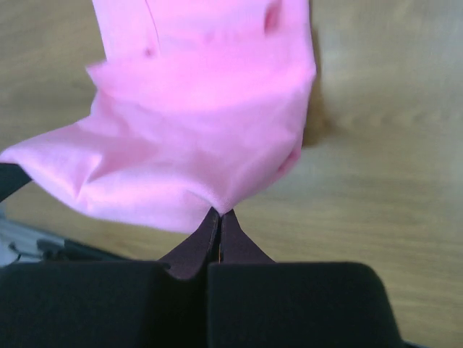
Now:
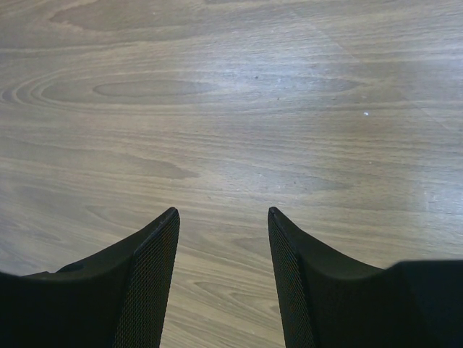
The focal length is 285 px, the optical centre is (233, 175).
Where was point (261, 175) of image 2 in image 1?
out of view
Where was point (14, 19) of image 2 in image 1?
out of view
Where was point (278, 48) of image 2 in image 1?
out of view
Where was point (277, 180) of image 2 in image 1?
out of view
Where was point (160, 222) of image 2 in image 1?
on the gripper
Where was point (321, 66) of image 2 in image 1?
out of view
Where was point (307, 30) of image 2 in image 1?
out of view
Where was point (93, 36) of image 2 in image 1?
out of view
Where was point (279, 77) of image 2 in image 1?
out of view
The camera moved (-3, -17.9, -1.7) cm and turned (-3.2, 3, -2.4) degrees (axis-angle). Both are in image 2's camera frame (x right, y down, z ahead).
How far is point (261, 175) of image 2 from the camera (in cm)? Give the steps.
In image 1: out of view, so can't triangulate
Depth by eye ≈ 24.1 cm
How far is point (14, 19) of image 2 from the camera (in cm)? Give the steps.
In image 1: out of view, so can't triangulate
Depth by eye ≈ 32.6 cm
